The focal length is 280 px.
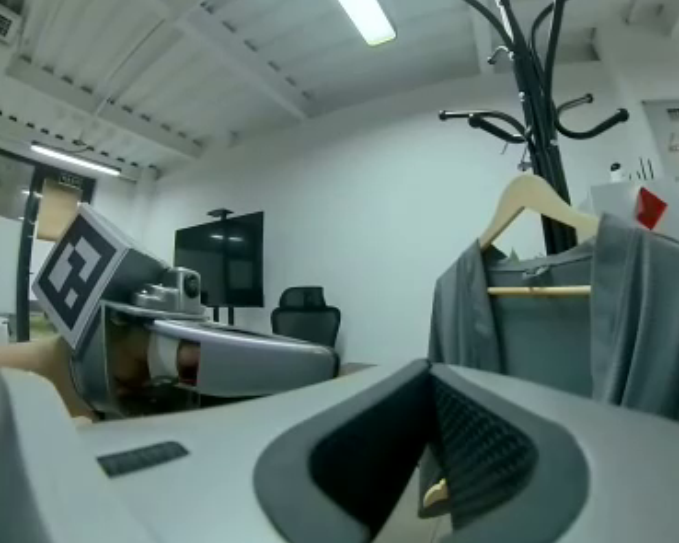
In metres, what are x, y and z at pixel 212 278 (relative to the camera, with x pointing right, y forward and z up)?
(-1.067, 2.401, -0.077)

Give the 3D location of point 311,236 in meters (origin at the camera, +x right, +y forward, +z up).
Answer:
(-0.224, 2.275, 0.275)

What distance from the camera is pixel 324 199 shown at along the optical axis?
2229 millimetres

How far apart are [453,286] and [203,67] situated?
2672 mm

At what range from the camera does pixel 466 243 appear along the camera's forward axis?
1620mm

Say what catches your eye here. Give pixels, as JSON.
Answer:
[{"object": "garment", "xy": [663, 308]}]

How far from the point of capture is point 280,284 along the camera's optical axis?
7.967 feet

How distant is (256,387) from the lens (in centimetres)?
15.0

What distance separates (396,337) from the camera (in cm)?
186.4

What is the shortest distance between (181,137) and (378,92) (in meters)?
2.444

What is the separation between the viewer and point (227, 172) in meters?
2.995

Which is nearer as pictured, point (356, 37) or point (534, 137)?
point (534, 137)

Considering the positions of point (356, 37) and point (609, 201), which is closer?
point (609, 201)

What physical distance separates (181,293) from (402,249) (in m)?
1.744

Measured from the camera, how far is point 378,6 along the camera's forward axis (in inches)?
39.46

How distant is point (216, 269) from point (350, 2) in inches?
83.52

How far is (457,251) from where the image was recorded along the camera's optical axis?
1652 mm

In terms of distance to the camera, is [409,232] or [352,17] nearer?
[352,17]
